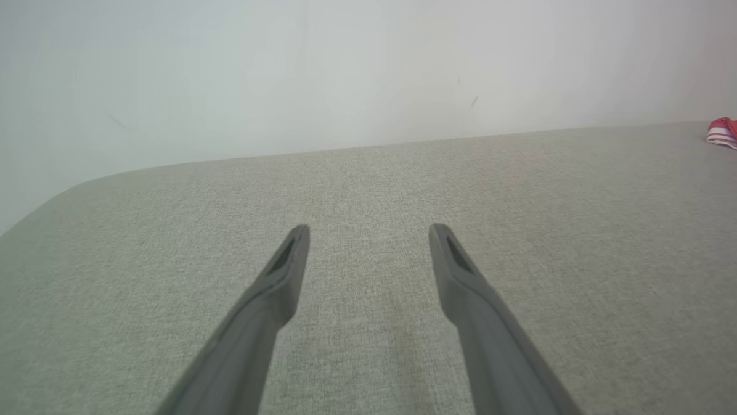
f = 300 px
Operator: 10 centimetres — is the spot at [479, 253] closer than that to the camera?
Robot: No.
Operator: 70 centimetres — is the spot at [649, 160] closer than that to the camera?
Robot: Yes.
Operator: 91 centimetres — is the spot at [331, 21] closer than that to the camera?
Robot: Yes.
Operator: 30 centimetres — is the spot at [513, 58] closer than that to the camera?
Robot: No.
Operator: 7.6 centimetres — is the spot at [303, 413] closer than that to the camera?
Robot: No.
